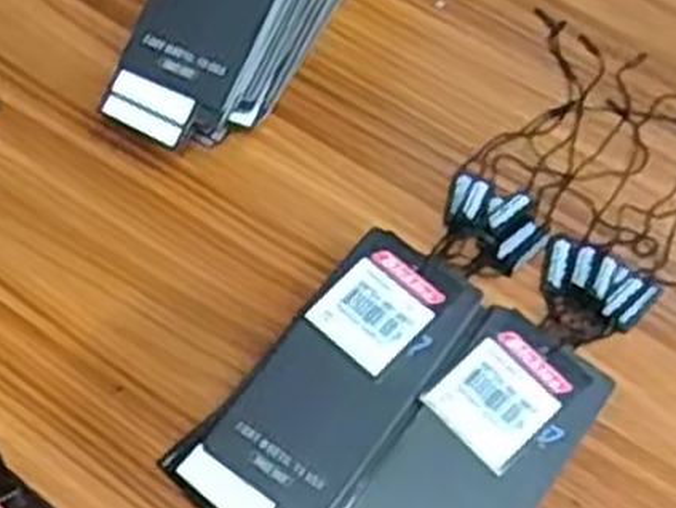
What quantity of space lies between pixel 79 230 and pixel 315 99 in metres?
0.126

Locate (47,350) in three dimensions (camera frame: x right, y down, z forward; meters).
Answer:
(-0.108, 0.036, 0.412)

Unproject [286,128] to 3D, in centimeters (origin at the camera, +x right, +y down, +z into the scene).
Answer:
(-2.2, -5.5, 49.3)

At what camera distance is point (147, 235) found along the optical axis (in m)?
0.445

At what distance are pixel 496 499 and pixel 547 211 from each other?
0.140 meters

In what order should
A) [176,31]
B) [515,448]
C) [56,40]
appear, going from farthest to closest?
[56,40] > [176,31] > [515,448]

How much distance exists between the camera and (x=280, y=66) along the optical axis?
1.576 feet

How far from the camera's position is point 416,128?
503 mm

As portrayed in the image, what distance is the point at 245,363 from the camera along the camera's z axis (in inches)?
16.48

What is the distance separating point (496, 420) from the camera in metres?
0.401

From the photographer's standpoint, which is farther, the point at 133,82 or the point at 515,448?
the point at 133,82

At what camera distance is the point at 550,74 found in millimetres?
529

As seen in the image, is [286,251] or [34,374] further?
[286,251]

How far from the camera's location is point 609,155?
507 millimetres

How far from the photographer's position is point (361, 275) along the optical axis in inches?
16.67

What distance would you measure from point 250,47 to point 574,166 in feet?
0.504

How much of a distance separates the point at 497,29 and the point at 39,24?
216mm

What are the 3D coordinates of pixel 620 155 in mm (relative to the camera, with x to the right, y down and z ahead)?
(122, -43, 508)

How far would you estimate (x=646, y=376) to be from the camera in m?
0.443

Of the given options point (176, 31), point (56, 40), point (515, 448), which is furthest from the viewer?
point (56, 40)

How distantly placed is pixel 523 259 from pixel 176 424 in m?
0.157

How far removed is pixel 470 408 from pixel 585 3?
0.248m

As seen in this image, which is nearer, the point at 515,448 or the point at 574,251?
the point at 515,448
